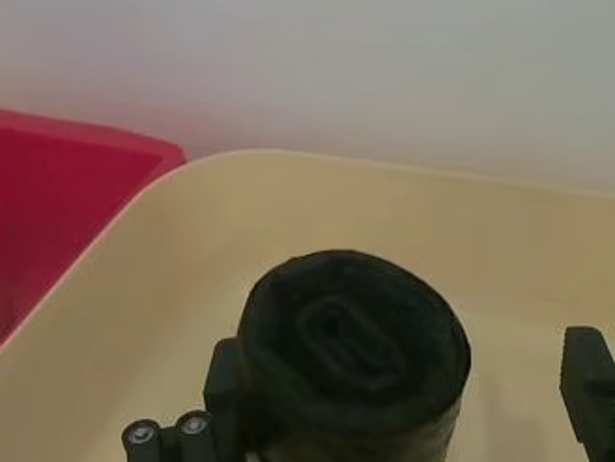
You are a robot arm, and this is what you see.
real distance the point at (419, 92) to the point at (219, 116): 12.5 centimetres.
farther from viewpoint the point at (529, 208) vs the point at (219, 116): The point at (219, 116).
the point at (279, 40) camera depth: 36.6 centimetres.
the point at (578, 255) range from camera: 30.4 centimetres.
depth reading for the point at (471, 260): 32.3 centimetres.
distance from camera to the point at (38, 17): 42.9 centimetres.
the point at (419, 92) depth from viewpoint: 34.7 centimetres.
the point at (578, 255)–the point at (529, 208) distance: 2.9 centimetres.
